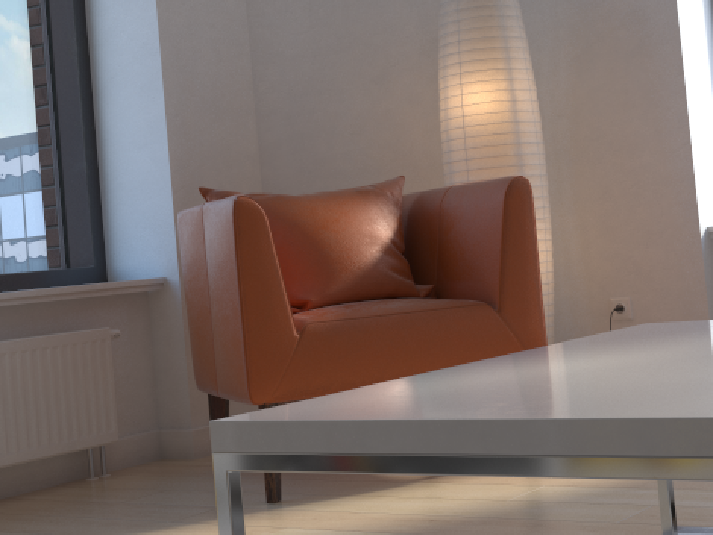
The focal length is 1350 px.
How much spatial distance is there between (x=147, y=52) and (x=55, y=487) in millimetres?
1440

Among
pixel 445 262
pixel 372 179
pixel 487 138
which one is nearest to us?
pixel 445 262

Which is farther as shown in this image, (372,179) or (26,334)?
(372,179)

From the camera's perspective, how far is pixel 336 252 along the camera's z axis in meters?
3.86

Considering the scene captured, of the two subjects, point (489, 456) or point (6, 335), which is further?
point (6, 335)

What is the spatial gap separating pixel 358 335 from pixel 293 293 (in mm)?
339

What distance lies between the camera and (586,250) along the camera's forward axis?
15.9 feet

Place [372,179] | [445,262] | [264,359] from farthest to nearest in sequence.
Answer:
1. [372,179]
2. [445,262]
3. [264,359]

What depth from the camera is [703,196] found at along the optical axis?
15.1 ft

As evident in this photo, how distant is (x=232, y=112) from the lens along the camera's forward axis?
473cm

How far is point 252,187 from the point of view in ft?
15.7

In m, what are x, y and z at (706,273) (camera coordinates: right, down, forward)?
(1.20, 0.02, 4.58)

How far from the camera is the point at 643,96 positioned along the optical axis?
15.3ft

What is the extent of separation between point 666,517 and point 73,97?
297cm

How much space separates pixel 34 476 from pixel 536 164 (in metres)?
1.87

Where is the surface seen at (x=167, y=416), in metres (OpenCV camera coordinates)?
(-0.62, 0.49, 4.54)

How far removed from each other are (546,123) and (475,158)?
599 millimetres

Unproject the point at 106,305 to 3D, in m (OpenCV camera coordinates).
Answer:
(-0.81, 0.12, 4.42)

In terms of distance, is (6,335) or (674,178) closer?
(6,335)

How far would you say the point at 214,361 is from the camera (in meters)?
3.84

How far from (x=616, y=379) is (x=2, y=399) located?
280 centimetres

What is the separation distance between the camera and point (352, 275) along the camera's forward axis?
3830mm

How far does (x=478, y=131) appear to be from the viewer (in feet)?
14.5
